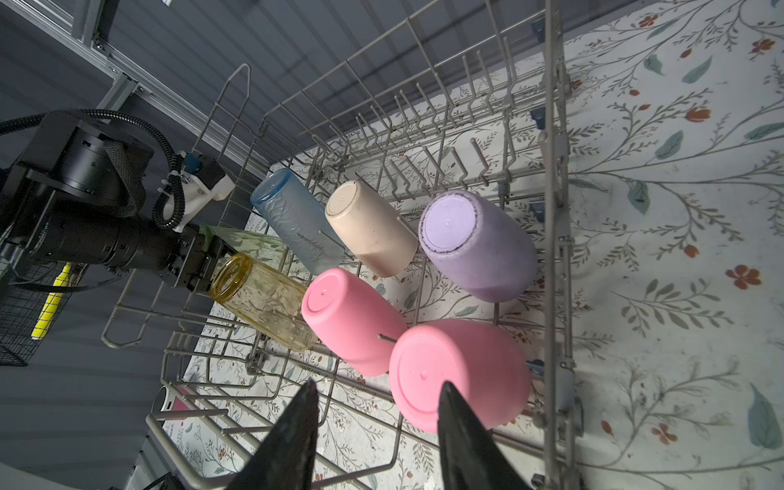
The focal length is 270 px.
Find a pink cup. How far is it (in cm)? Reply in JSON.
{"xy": [347, 312], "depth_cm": 24.8}
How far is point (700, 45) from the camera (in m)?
0.281
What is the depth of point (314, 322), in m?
0.256
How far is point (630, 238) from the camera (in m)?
0.254
